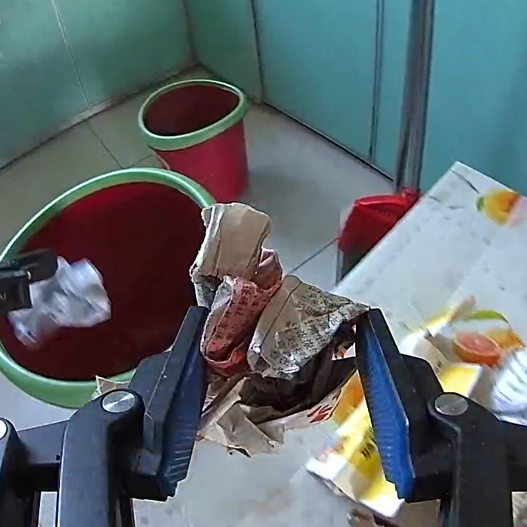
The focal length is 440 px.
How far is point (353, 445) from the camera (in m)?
0.238
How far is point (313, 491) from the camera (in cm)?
25.1
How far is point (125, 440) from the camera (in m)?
0.068
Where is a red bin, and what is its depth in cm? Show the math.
Position in the image: (205, 150)
Endpoints: (144, 140), (244, 141)
Span in pixels = √((244 − 144)² + (141 − 140)²) = 100 px
Physical span ≈ 21.9 cm
Depth = focal length × physical span / span in pixels = 440 × 21.9 / 100 = 96.4 cm
